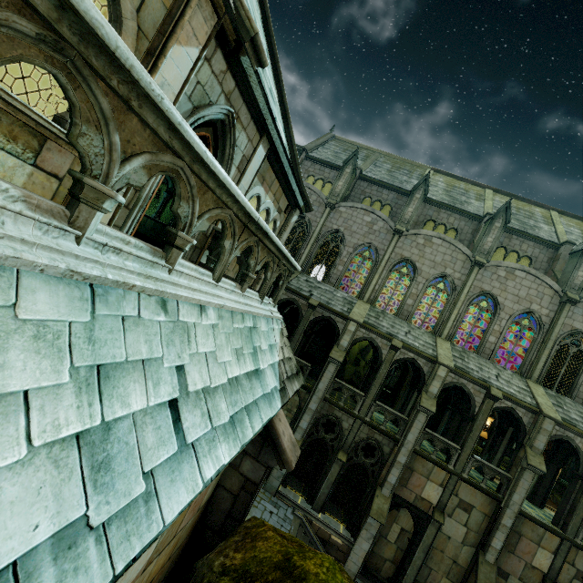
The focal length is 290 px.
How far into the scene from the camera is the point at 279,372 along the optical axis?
584 centimetres

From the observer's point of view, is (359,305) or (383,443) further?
(359,305)

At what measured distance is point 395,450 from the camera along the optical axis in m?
17.7

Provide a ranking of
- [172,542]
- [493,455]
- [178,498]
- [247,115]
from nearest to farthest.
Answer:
[178,498]
[172,542]
[247,115]
[493,455]

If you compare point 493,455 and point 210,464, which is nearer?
point 210,464

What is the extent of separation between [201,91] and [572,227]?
1355 inches

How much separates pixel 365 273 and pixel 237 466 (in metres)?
35.9

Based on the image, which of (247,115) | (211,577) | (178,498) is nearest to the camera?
(178,498)

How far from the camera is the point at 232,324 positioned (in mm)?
4043

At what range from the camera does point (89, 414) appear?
172 centimetres

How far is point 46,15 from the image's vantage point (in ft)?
4.32

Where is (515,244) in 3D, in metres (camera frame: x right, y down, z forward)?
(18.57, -3.90, 24.20)

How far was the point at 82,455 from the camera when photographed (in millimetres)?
1613

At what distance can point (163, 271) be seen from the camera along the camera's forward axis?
278 centimetres

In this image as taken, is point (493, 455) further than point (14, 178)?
Yes

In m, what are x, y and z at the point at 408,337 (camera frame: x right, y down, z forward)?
(7.91, 3.11, 19.70)

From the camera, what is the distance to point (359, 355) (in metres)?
35.1

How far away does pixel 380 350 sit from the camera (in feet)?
63.3

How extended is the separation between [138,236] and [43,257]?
41.4 feet

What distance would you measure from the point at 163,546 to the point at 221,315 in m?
3.00

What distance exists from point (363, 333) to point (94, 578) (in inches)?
756

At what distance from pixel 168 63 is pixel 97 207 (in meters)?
3.68

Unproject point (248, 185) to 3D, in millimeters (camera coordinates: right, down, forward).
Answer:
(-1128, -2767, 7602)
